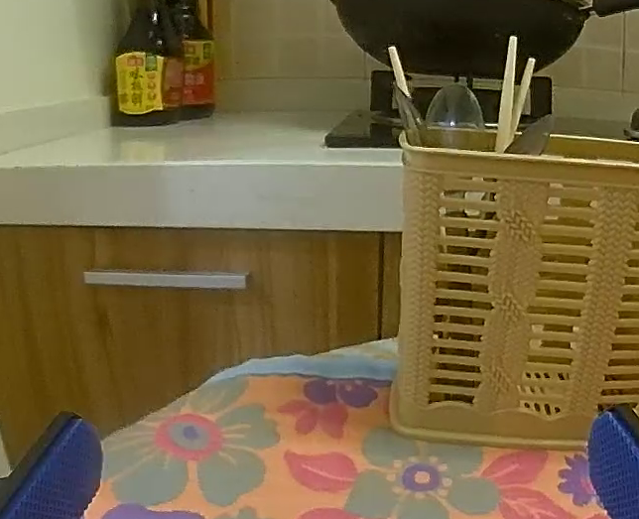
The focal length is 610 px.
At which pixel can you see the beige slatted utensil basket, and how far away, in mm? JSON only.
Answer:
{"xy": [585, 295], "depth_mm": 254}

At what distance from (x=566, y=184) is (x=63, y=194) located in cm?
38.7

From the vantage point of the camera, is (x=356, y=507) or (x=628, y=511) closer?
(x=628, y=511)

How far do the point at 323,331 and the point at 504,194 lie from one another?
0.867 feet

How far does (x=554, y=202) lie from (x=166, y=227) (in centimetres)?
31.7

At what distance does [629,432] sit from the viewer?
9.5 cm

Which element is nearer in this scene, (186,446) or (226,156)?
(186,446)

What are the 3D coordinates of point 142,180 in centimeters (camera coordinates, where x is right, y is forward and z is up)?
(-13.7, 45.5, 6.1)

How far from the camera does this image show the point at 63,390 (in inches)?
21.40

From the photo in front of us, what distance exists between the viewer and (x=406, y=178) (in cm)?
25.9

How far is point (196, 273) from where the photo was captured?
477 mm

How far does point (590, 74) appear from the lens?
93.7 centimetres

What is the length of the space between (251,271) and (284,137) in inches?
7.11

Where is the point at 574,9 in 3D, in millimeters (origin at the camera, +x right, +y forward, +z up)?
(269, 569, 266)

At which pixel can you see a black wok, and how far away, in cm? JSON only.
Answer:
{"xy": [466, 17], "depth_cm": 57.6}

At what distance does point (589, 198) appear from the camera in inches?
9.38

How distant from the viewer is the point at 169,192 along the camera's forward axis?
0.46m

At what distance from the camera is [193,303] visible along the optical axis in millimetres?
493

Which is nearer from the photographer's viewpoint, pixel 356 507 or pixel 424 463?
pixel 356 507
